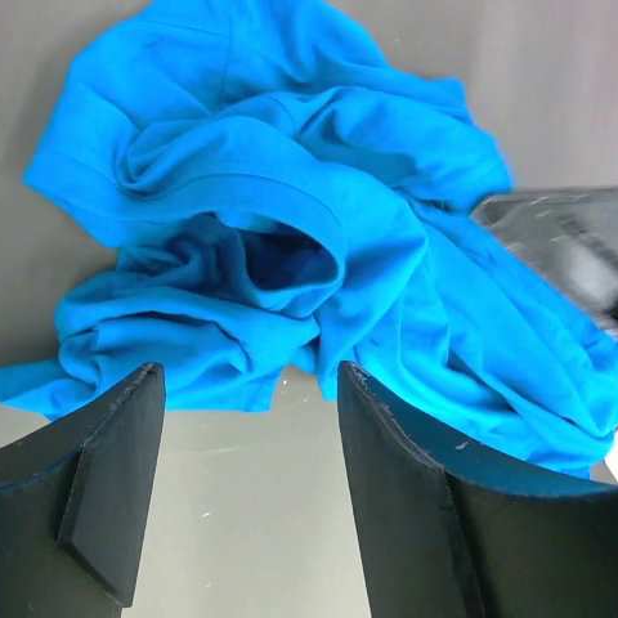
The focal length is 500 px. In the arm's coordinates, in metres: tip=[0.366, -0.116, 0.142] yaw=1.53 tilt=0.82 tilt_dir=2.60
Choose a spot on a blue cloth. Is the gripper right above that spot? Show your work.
Blue cloth: at (283, 186)
Where the gripper would land: (173, 328)
Gap right in the image ≈ 0.041 m
Gap up in the image ≈ 0.059 m
Image right, in the arm's axes = (cos(yaw), sin(yaw)) = (cos(1.53), sin(1.53)) = (0.041, 0.999)
Image up, in the arm's axes = (-sin(yaw), cos(yaw)) = (-0.999, 0.041)
Move = gap right · image right + gap up · image up = 0.041 · (0.041, 0.999) + 0.059 · (-0.999, 0.041) = (-0.057, 0.043) m
New position = tip + move = (0.366, -0.116) + (-0.057, 0.043) = (0.309, -0.073) m
Distance to move = √((-0.057)² + 0.043²) = 0.071 m
Lined up (within 0.02 m)? 0.071 ≥ 0.02, so no
